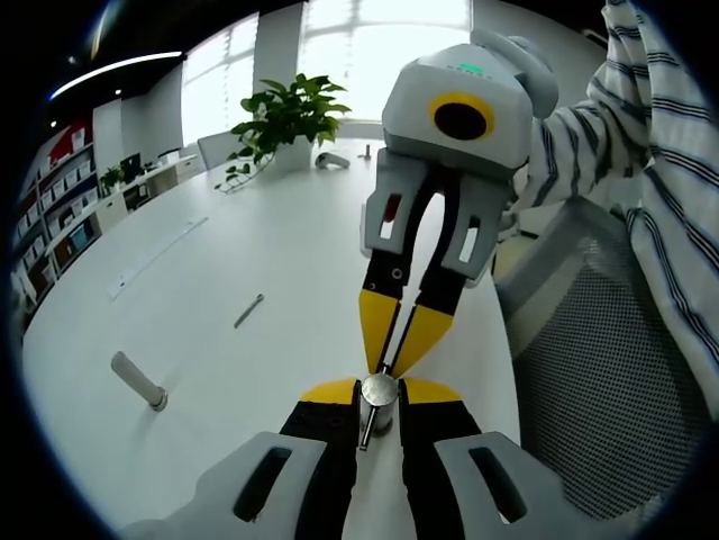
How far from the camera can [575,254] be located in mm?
193

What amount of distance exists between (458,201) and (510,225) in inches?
50.02

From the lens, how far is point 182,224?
1.338 ft

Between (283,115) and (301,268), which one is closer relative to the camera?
(301,268)

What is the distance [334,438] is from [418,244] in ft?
1.059

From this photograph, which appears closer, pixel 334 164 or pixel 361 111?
pixel 334 164

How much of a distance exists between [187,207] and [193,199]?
6.9cm

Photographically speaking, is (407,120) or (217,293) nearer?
(407,120)

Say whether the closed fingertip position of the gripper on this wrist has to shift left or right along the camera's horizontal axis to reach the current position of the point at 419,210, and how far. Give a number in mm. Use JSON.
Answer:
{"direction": "right", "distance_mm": 22}

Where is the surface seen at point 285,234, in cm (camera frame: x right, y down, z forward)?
(-14.8, -6.7, 36.8)

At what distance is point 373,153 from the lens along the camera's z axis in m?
1.069

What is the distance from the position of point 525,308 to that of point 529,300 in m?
0.012

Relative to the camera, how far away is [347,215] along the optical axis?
1.424ft

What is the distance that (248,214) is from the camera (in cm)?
43.7

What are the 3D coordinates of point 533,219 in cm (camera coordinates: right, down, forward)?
(152.1, -53.2, 188.8)

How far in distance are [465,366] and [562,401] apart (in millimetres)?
106

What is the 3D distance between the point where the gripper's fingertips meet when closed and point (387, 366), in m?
0.014

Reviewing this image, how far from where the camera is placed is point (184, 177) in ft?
6.784

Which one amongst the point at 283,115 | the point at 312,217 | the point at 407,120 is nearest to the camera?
the point at 407,120

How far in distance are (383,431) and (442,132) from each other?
0.188 m

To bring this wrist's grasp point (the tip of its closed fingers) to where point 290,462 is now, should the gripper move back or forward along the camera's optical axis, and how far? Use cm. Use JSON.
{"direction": "back", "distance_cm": 7.1}

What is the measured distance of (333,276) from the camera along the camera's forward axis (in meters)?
0.288

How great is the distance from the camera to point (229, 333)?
0.672 feet

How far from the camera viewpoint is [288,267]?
0.980 feet

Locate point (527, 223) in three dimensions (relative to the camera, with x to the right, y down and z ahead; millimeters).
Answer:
(1469, -500, 1924)

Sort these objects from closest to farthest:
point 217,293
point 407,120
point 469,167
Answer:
point 407,120 → point 469,167 → point 217,293

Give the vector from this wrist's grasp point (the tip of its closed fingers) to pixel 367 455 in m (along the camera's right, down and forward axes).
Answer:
(-0.009, 0.068, 0.016)
